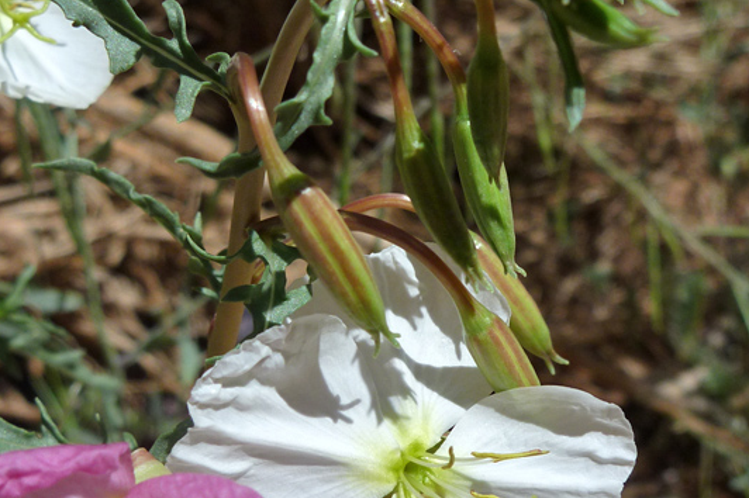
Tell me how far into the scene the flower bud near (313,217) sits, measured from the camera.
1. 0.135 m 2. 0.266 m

1.

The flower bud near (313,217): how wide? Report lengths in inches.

0.2 in

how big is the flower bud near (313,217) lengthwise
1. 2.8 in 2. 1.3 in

2.

